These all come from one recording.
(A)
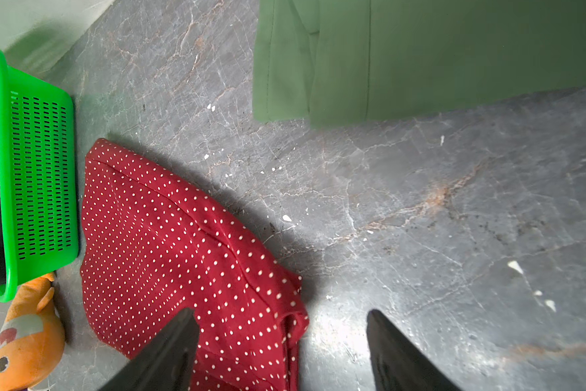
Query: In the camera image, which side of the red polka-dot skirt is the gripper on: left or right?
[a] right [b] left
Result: [a]
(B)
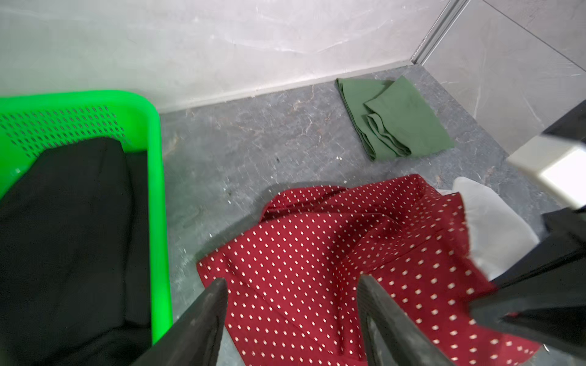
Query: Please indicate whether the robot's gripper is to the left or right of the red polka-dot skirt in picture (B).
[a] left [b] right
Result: [a]
